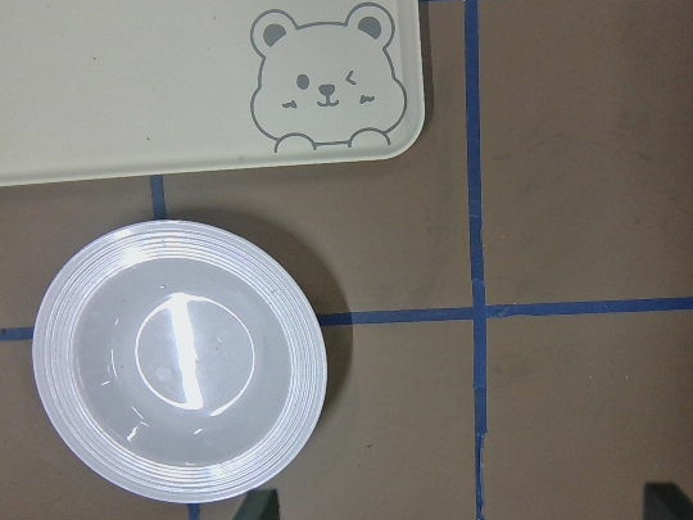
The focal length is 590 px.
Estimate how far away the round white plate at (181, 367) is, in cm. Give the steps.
True size ≈ 22.1 cm
Opposite edges: (34, 361), (325, 361)
Apparent size = 325 − 34 = 291 px
Depth = focal length × true size ÷ apparent size = 590 × 22.1 ÷ 291 = 44.8 cm
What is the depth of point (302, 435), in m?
0.465
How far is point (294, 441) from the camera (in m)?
0.467
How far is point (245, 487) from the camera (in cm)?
47.7
